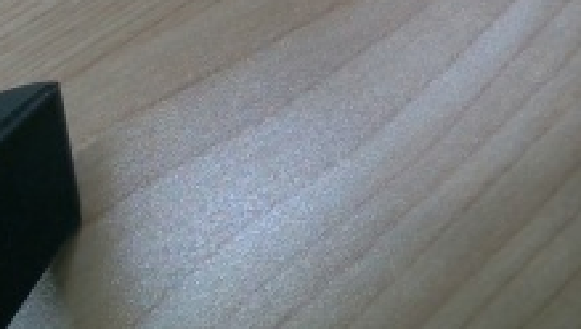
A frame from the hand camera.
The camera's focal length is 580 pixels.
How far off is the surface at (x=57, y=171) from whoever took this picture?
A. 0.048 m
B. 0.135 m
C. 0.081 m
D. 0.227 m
C. 0.081 m
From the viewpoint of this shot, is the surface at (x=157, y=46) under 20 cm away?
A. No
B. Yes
B. Yes
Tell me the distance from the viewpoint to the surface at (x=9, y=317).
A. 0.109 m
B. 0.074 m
B. 0.074 m
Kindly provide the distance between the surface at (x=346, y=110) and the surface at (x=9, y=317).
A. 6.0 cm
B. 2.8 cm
A. 6.0 cm
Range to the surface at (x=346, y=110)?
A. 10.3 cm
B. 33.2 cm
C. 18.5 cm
A. 10.3 cm
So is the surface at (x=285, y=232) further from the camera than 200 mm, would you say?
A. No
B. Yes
A. No
